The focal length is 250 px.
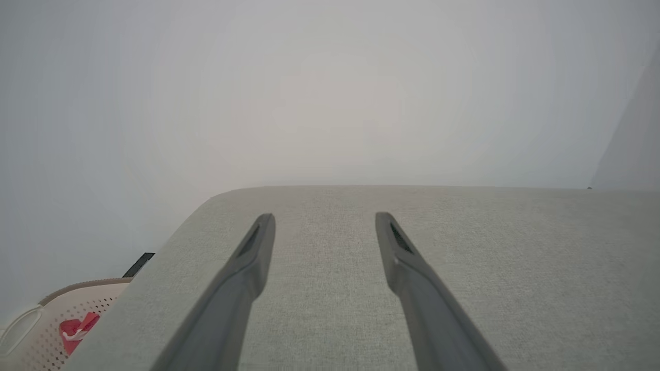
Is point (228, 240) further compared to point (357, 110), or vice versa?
point (357, 110)

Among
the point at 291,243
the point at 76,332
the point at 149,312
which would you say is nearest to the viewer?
the point at 149,312

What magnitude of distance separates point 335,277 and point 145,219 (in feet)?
2.569

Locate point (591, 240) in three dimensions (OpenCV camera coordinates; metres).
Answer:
(0.344, 0.080, 0.312)

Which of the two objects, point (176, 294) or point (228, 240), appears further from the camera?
point (228, 240)

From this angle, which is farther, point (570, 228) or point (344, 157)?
point (344, 157)

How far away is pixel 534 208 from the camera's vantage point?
1.255 feet

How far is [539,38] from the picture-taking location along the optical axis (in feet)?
1.744

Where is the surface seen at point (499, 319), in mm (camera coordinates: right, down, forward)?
(169, 138, 240)

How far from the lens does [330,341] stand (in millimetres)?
235

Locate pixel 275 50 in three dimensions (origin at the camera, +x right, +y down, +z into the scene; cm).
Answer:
(-11.6, -28.7, 56.2)

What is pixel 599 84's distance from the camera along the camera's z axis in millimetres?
575

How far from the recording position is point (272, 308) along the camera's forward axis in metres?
0.267

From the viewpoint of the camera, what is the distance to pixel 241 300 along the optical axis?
72 mm

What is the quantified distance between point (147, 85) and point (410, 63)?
63.0 cm

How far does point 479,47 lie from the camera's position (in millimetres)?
543

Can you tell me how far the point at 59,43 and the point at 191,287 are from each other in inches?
28.15

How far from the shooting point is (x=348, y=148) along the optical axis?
66.2 centimetres

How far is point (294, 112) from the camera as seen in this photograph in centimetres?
62.6

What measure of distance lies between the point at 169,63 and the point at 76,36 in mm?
229

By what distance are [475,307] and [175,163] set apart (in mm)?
755

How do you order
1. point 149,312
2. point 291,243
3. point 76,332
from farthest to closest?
point 76,332
point 291,243
point 149,312

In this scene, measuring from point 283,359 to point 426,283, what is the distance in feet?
0.688
